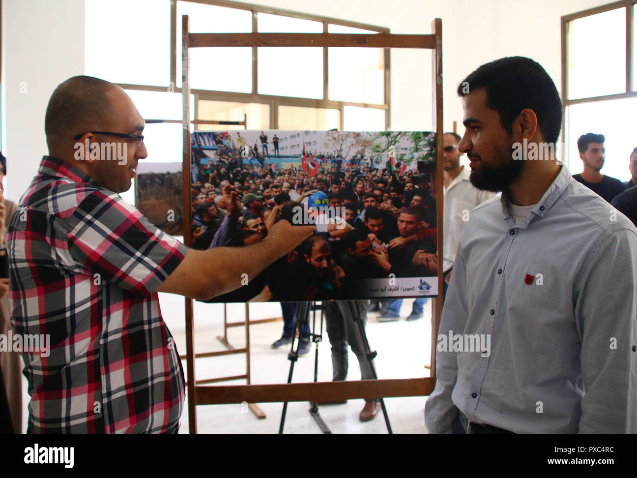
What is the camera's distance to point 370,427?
273 centimetres

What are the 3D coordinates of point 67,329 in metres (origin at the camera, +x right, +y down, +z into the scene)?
(-0.64, 0.23, 1.12)

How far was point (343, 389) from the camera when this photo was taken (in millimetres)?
1787

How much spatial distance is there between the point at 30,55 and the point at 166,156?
1.42 m

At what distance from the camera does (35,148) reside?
3980mm

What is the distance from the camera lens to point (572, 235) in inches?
39.6

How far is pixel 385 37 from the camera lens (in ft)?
5.59

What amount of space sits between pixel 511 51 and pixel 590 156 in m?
3.48

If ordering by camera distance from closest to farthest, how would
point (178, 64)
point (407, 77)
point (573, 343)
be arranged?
point (573, 343) < point (178, 64) < point (407, 77)

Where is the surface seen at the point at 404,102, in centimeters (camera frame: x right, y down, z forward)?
(120, -190, 606)

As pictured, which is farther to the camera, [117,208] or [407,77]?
[407,77]

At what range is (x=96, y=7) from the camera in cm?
428

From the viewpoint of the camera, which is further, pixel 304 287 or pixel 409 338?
pixel 409 338

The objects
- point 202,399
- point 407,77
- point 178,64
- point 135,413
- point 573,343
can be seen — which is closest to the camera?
point 573,343

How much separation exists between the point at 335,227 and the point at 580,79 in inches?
208

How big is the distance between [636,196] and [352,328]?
64.1 inches

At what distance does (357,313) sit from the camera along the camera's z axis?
2.12 metres

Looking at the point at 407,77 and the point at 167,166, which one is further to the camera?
the point at 407,77

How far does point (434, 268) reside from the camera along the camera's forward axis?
1.84m

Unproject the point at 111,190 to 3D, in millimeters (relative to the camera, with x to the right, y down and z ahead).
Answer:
(-612, -145, 1298)

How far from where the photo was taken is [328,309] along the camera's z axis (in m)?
2.87

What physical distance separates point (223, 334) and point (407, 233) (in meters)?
3.64

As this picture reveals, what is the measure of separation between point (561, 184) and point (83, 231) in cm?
119
